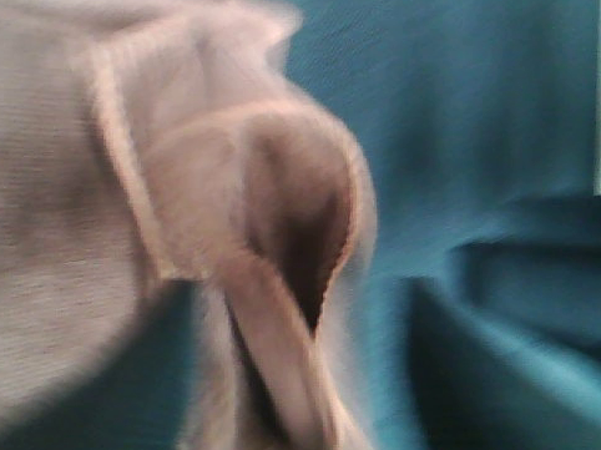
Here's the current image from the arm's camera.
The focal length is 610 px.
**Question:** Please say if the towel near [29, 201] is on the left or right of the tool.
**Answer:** left

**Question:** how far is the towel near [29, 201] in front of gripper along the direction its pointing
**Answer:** 41 millimetres

